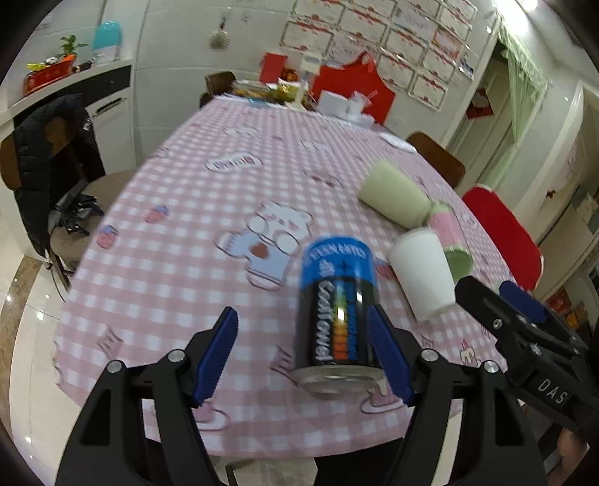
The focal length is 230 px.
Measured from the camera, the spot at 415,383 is 6.3 centimeters away.
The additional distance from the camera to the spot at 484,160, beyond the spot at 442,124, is 40.8 centimeters.
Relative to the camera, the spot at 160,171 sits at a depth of 27.9 centimeters.
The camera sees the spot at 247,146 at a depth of 39.4 centimeters.
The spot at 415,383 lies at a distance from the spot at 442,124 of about 177.8 centimeters.
